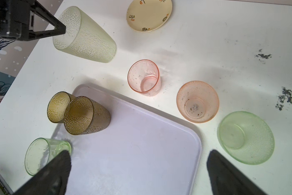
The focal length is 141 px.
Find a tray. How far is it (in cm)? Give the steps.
Location: (146, 127)
Edge pixels: (54, 131), (190, 192)
Apparent size = sqrt((190 - 54)^2 + (192 - 131)^2) = 149 px
True size: about 38.6 cm
Distance = focal length * true size / apparent size = 141 * 38.6 / 149 = 36.5 cm
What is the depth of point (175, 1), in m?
0.449
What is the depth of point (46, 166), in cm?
7.8
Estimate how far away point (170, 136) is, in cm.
32.5
